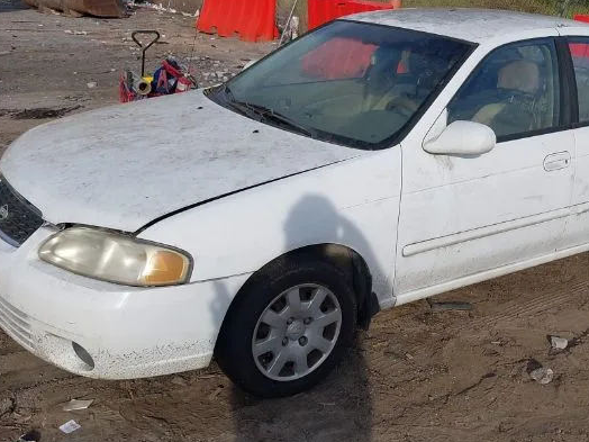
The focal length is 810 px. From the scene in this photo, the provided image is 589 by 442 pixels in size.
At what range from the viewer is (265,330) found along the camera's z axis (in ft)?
11.7

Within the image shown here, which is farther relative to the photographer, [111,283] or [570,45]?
[570,45]

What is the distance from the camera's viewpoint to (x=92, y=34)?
652 inches

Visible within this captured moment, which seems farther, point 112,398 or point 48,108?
point 48,108

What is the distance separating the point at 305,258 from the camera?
3554 millimetres

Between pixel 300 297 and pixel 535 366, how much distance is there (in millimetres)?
1417

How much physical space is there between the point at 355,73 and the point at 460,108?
2.22 ft

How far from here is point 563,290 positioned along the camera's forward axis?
201 inches

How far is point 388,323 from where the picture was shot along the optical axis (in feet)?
14.9

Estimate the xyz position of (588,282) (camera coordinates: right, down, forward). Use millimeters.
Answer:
(1914, 403, 5232)

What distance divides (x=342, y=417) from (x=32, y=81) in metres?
8.70

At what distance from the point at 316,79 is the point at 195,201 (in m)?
1.50

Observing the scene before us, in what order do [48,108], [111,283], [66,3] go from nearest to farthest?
1. [111,283]
2. [48,108]
3. [66,3]

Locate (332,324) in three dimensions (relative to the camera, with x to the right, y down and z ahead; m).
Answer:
(0.17, 0.47, 3.75)

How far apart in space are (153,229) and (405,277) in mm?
1350

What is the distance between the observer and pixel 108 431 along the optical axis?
3537mm

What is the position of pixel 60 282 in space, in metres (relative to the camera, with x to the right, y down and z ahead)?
(-0.92, 0.24, 3.26)

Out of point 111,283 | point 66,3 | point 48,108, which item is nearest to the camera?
point 111,283

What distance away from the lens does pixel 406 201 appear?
3.80 meters

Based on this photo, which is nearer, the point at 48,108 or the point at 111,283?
the point at 111,283

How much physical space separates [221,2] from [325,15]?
4338mm

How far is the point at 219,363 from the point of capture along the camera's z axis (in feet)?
11.7

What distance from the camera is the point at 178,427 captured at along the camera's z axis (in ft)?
11.7
